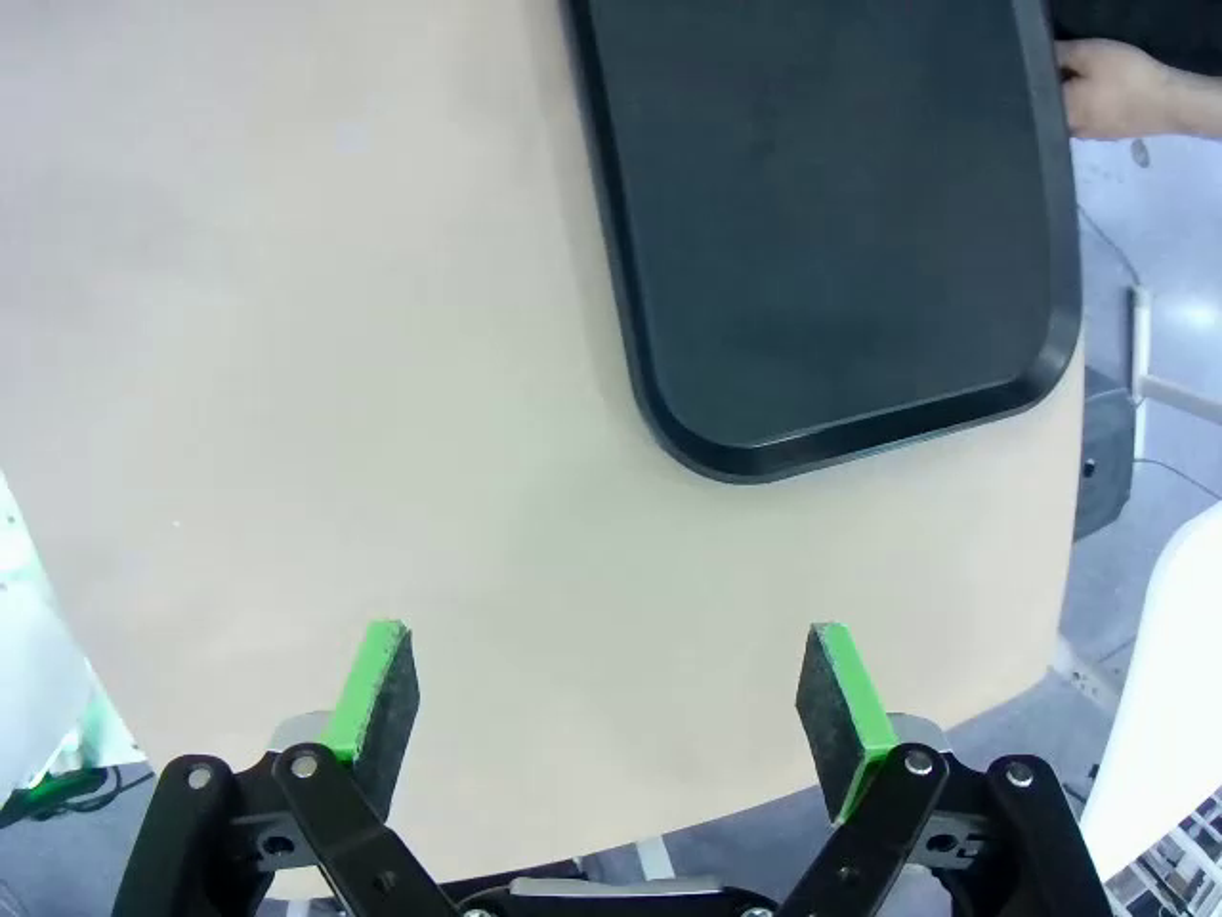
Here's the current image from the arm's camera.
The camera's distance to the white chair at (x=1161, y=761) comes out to 57.6 centimetres.
